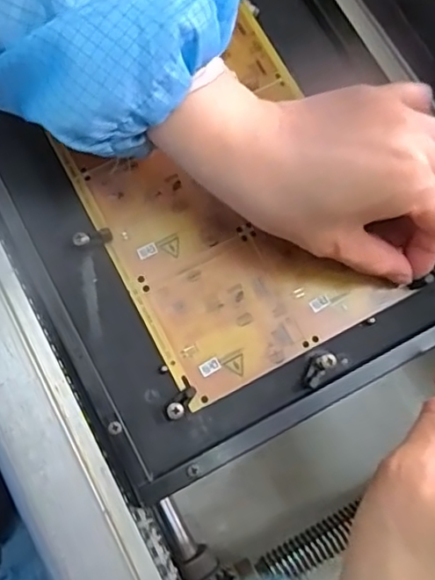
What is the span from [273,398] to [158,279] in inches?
3.39

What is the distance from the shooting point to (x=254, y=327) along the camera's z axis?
0.324 meters

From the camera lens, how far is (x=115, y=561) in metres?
0.293

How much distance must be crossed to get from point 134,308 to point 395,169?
146mm

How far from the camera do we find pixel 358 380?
32.0cm

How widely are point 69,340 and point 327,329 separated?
0.138 metres

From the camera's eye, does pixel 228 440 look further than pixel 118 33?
Yes

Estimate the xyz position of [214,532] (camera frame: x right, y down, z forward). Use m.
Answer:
(-0.004, 0.159, 0.409)

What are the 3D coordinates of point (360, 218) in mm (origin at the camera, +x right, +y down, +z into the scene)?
(62, -33, 275)

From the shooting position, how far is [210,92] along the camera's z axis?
0.846ft

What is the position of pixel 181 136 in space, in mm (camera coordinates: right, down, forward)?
(-17, -69, 262)

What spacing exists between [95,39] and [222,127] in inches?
2.65

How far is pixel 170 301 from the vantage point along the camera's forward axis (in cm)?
32.1

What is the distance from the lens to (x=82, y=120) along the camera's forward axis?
241 mm

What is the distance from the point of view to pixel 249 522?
1.363ft

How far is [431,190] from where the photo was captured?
26.5 cm

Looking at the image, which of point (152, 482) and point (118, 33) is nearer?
point (118, 33)

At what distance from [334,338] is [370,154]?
10.9 centimetres

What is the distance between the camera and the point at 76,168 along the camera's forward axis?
12.73 inches

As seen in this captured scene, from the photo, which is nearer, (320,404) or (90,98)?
(90,98)

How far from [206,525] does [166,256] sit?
195 millimetres

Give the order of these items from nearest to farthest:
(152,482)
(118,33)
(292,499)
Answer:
(118,33), (152,482), (292,499)

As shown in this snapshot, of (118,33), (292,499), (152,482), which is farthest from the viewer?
(292,499)
